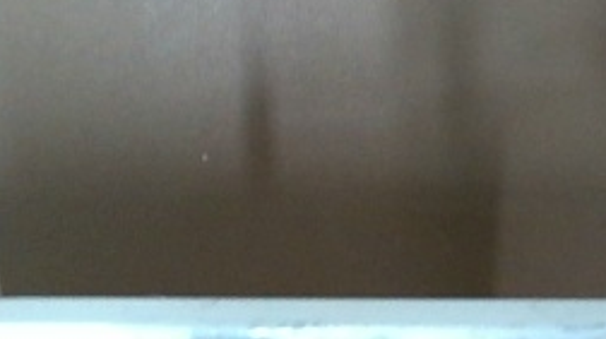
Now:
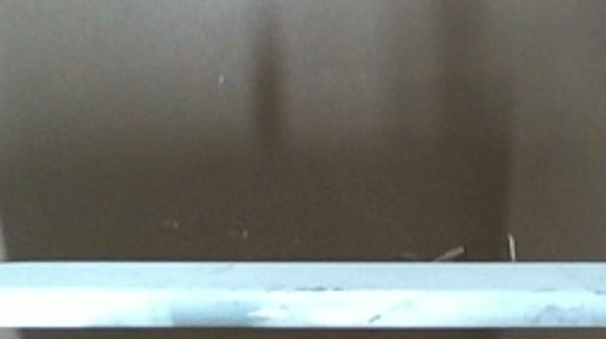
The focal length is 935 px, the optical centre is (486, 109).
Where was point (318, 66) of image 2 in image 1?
[310, 107]
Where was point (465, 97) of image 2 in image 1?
[455, 139]
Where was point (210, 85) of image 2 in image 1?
[203, 126]
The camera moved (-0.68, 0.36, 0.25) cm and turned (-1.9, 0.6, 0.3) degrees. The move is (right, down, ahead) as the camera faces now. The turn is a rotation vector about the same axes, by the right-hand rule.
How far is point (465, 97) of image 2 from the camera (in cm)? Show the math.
Same point in image 1: (455, 139)
Lens distortion: small
With the camera's turn undone = (455, 139) rotated by (1.9, -0.6, -0.3) degrees = (445, 108)
Shift in x = 445 - 465 = -20 px
Pixels from centre = 445 - 486 = -41 px
Depth = (focal length × move right - pixels from centre × move ahead) / shift = (935 × (-0.68) - (-41) × 0.25) / (-20) = (-635.8 - (-10.25)) / (-20) = -625.55 / (-20) = 31.3 cm
